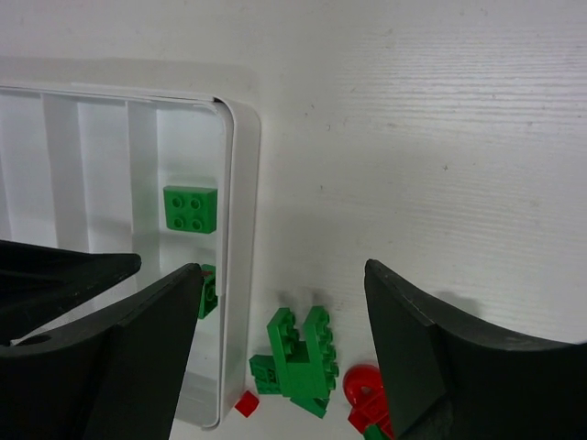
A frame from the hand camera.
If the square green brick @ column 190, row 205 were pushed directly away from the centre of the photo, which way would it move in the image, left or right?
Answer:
Left
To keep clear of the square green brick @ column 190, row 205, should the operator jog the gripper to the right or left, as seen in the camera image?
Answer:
Right
